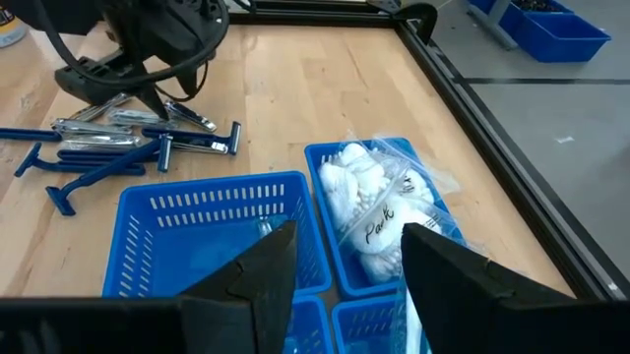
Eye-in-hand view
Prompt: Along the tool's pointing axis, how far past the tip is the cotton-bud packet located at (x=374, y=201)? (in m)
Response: 0.150 meters

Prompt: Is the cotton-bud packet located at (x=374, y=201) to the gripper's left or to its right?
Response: right

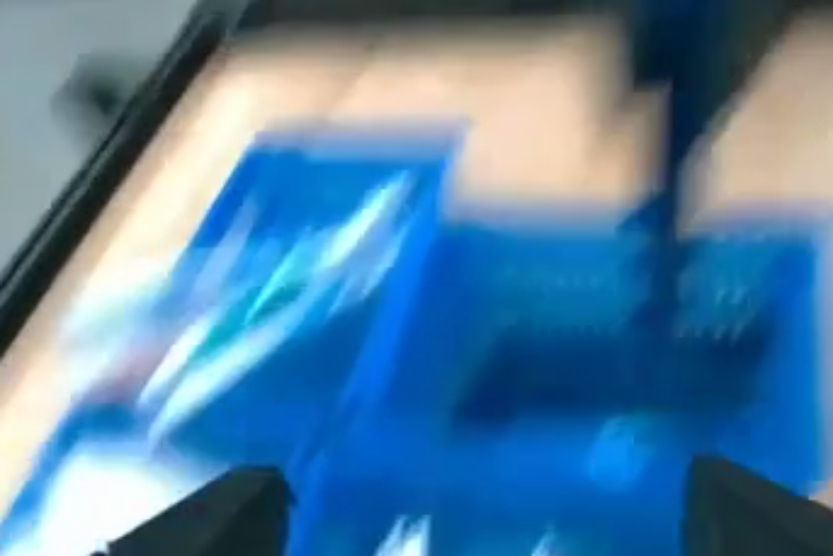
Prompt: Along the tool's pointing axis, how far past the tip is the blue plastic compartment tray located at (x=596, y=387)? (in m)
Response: 0.212 meters

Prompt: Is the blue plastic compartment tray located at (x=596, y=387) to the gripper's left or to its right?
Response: right

